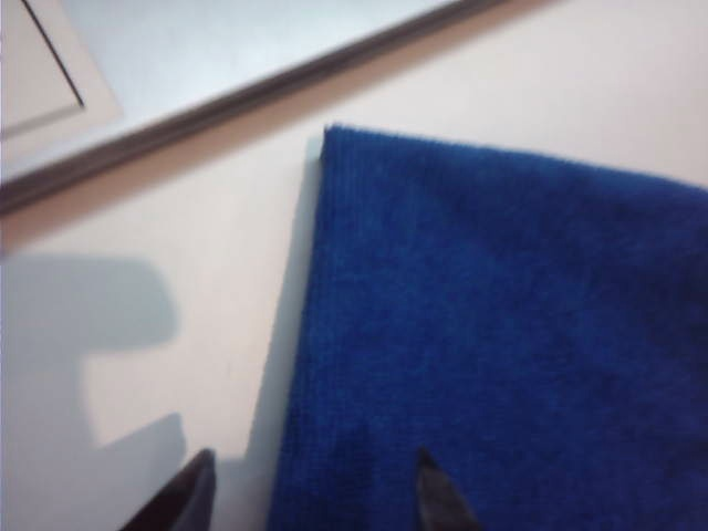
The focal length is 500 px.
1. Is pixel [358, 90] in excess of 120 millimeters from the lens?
Yep
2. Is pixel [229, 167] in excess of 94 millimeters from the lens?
Yep
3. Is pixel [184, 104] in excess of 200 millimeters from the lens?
Nope
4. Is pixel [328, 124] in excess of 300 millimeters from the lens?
Nope
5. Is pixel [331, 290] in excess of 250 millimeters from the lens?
Nope
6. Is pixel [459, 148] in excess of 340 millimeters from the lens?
Nope
